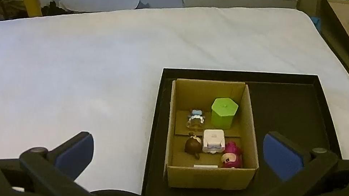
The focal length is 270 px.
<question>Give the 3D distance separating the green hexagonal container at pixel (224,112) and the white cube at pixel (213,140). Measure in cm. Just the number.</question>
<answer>6.5</answer>
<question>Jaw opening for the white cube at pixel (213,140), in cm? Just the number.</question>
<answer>4.2</answer>
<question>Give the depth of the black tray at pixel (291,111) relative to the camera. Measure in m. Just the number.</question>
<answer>0.589</answer>
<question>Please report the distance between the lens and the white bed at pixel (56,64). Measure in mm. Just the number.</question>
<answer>728</answer>
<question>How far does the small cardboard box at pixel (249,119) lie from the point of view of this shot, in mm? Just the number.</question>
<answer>475</answer>
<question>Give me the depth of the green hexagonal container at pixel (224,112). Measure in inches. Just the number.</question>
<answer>20.7</answer>
